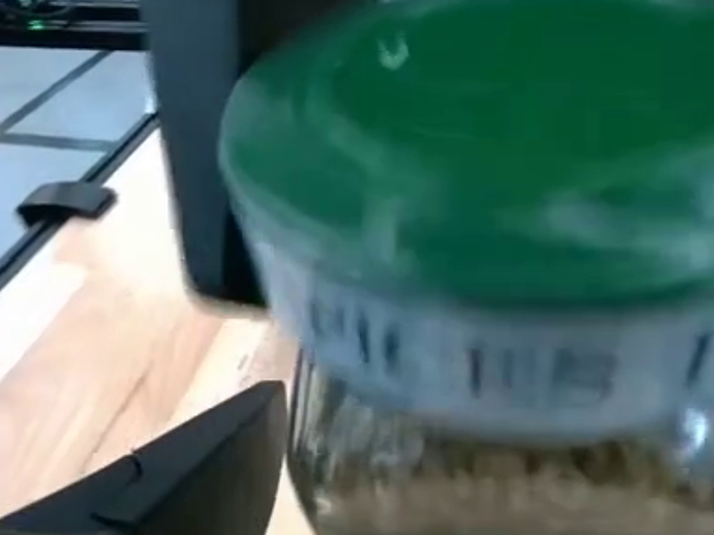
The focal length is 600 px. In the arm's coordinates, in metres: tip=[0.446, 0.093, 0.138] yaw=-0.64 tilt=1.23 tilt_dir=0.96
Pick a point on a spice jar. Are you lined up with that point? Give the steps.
Spice jar: pixel (560, 159)
Where the gripper would land, going straight down: below the image
Offset right in the image: about 0.007 m
Offset up in the image: about -0.027 m (measured in the arm's xy plane; from this camera angle, the point appears above the landing spot)
Image right, in the arm's axes = (cos(yaw), sin(yaw)) = (cos(-0.64), sin(-0.64)) = (0.802, -0.597)
Image up, in the arm's axes = (-sin(yaw), cos(yaw)) = (0.597, 0.802)
Move = offset right * image right + offset up * image up = 0.007 * (0.802, -0.597) + (-0.027) * (0.597, 0.802) = (-0.011, -0.026) m
Target = tip + move = (0.446, 0.093) + (-0.011, -0.026) = (0.435, 0.067) m
Length of the move = sqrt((-0.011)^2 + (-0.026)^2) = 0.028 m
Lined up (within 0.02 m)? 0.028 >= 0.02, so no
